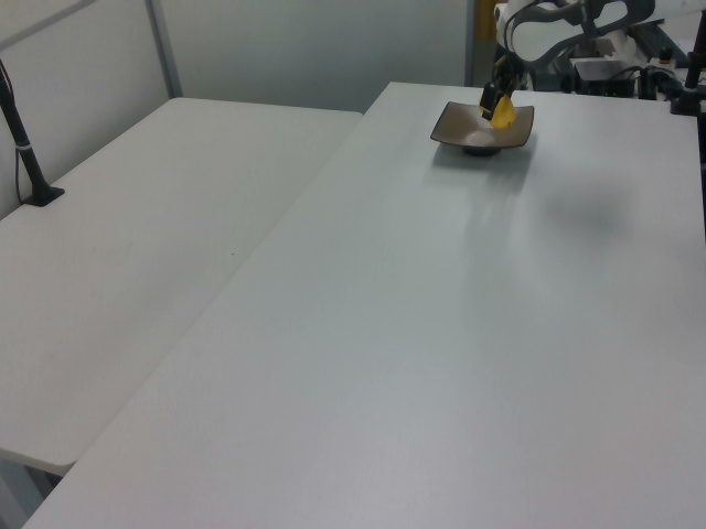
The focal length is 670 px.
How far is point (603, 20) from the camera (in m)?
1.040
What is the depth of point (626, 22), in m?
1.023
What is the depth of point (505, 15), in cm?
126.2
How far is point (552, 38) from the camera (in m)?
1.111
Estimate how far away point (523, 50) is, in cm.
115.2
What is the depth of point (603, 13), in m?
1.035
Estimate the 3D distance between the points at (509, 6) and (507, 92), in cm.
24.3
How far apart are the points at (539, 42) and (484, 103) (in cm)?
27.0
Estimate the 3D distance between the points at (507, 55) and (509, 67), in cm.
2.3
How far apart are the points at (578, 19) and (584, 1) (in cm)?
2.7
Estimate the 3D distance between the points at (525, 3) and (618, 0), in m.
0.227
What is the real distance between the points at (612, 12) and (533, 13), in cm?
14.3
